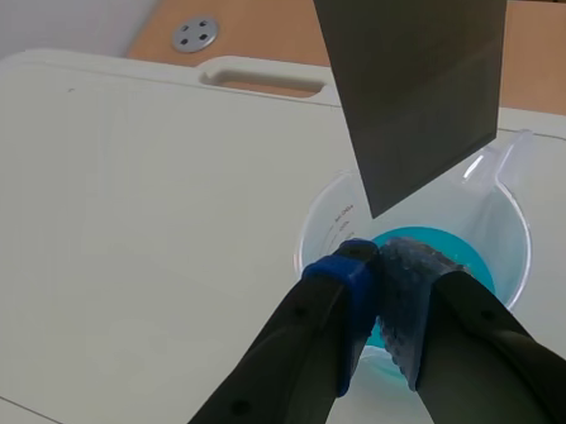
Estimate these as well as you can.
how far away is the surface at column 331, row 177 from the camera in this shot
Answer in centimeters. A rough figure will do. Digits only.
34

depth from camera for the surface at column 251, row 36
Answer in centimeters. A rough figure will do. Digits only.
78

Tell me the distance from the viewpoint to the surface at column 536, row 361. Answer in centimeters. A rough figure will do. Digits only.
7

